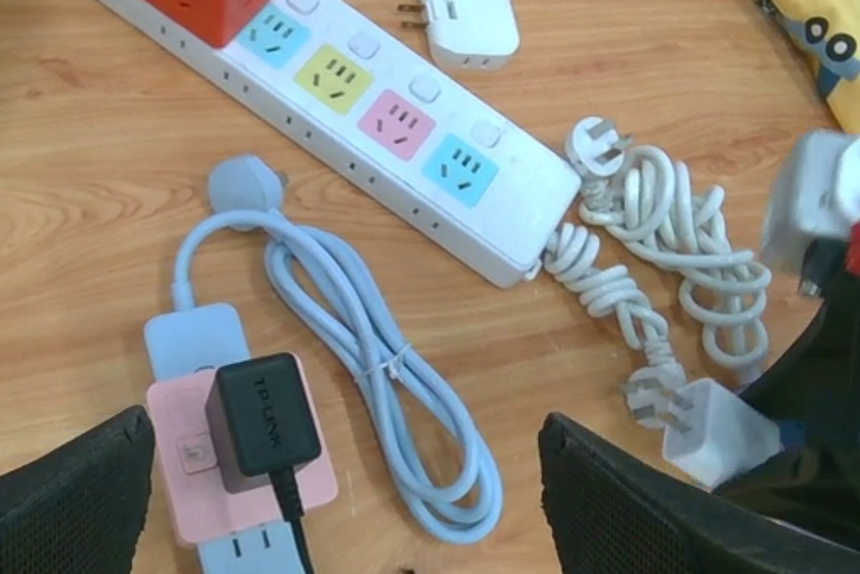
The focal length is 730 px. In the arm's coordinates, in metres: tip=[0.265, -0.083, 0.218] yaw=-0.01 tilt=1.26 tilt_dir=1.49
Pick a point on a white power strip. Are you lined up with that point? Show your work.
White power strip: pixel (314, 68)
Where the gripper would land if it went straight down: (285, 484)
Gap right in the image ≈ 0.017 m
Gap up in the image ≈ 0.237 m
Image right, in the arm's axes = (cos(yaw), sin(yaw)) = (cos(-0.01), sin(-0.01)) = (1.000, -0.010)
Image up, in the arm's axes = (-sin(yaw), cos(yaw)) = (0.010, 1.000)
Move = gap right · image right + gap up · image up = 0.017 · (1.000, -0.010) + 0.237 · (0.010, 1.000) = (0.019, 0.237) m
Goal = tip + move = (0.265, -0.083) + (0.019, 0.237) = (0.284, 0.154) m
Length of the move = √(0.019² + 0.237²) = 0.238 m
Lined up (within 0.02 m)? 0.238 ≥ 0.02, so no
